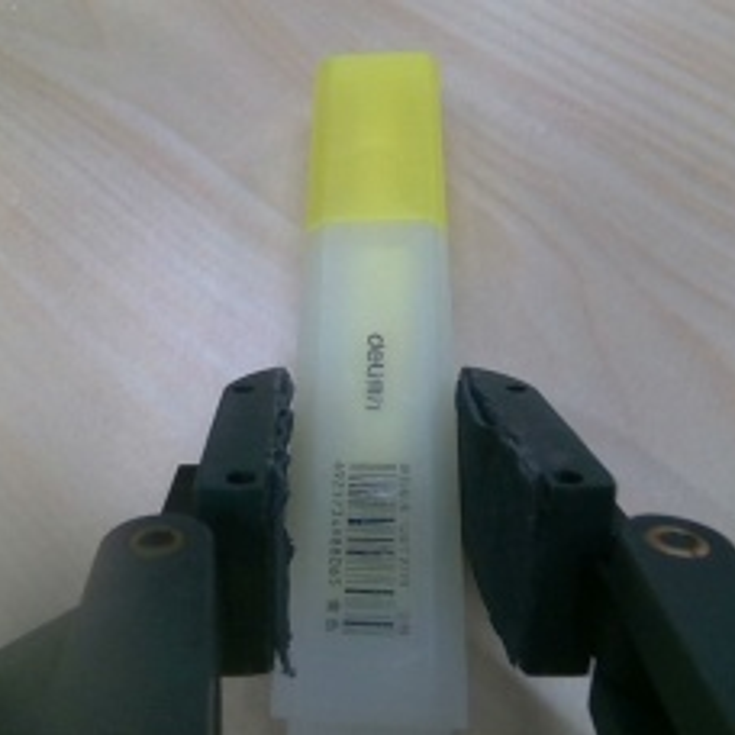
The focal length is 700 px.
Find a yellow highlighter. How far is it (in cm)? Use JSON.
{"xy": [372, 701], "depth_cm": 7.9}
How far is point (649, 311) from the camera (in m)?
0.123
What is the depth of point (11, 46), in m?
0.165
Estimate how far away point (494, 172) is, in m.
0.139
